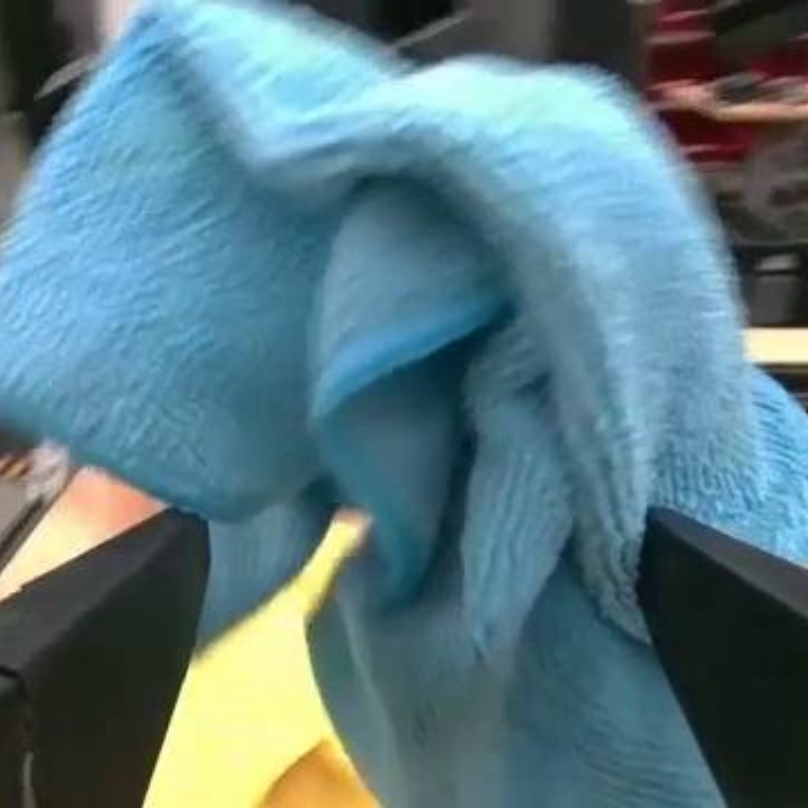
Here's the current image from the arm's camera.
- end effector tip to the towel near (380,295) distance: 1.5 in
